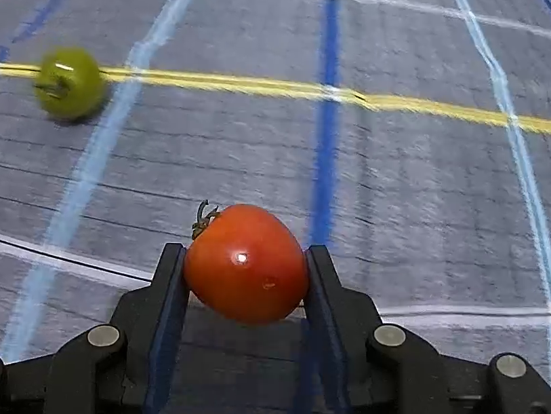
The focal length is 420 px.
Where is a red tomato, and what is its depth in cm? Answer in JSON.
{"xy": [245, 266], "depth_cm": 9.9}
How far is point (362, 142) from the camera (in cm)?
18.5
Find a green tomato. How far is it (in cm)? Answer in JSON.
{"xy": [68, 83], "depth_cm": 18.1}
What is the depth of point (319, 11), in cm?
26.0
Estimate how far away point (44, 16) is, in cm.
27.8
